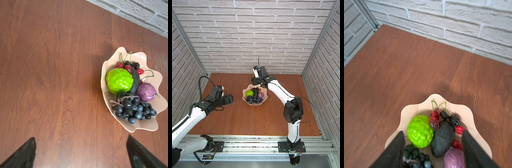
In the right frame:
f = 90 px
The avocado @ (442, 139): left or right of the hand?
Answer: right
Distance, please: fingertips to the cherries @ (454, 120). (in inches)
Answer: 7.3
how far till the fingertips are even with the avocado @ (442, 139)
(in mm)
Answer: 91
